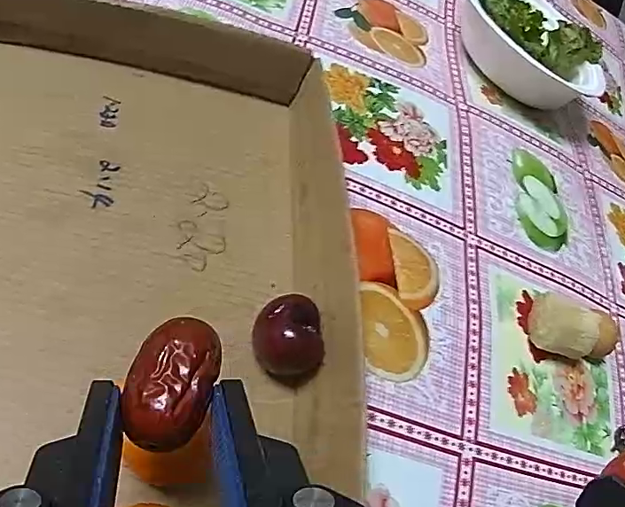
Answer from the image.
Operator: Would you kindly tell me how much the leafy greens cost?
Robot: Sorry, the photo can't show that.
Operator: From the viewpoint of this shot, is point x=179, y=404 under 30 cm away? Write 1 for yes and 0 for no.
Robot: 1
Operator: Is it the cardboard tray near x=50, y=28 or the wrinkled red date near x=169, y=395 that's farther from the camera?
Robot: the cardboard tray
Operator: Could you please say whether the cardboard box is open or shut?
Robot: The cardboard box is open at the top.
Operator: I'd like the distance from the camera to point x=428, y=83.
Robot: I'd estimate 37 cm.
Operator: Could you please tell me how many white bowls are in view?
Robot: Just one.
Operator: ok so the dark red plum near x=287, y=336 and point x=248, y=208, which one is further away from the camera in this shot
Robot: point x=248, y=208
